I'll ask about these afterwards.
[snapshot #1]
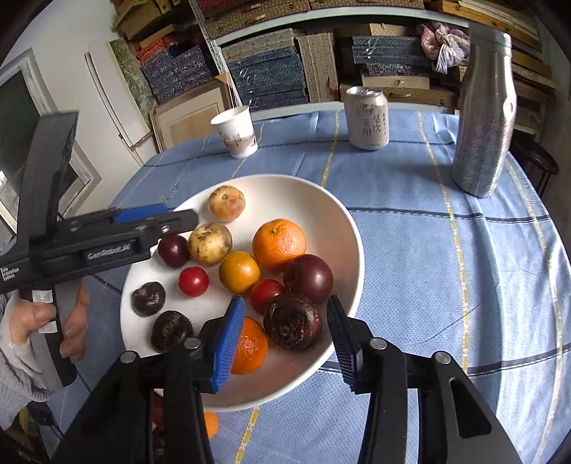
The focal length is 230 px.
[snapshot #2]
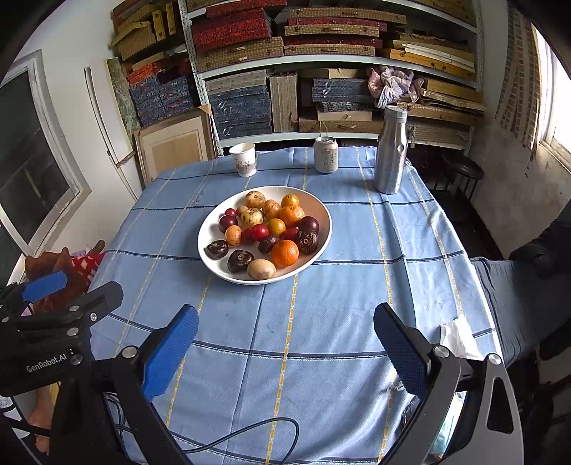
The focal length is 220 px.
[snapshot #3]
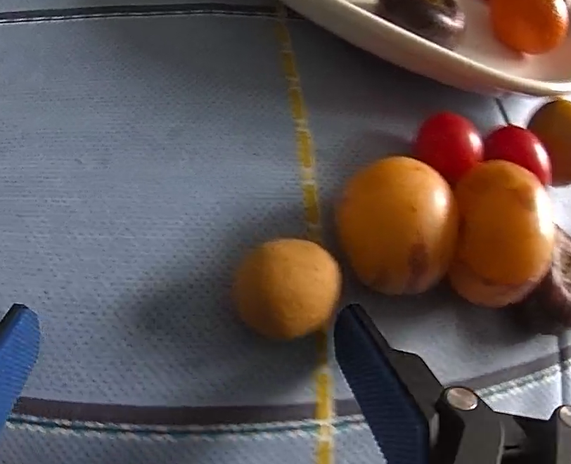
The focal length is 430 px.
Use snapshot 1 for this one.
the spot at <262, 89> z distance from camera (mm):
1067
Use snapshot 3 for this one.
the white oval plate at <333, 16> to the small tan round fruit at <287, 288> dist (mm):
98
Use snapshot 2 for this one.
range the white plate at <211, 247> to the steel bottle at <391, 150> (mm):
425
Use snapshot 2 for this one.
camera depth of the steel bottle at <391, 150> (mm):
414
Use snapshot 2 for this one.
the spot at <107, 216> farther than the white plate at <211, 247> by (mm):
731
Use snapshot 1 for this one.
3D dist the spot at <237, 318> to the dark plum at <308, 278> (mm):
65
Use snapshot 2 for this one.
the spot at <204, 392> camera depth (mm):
248
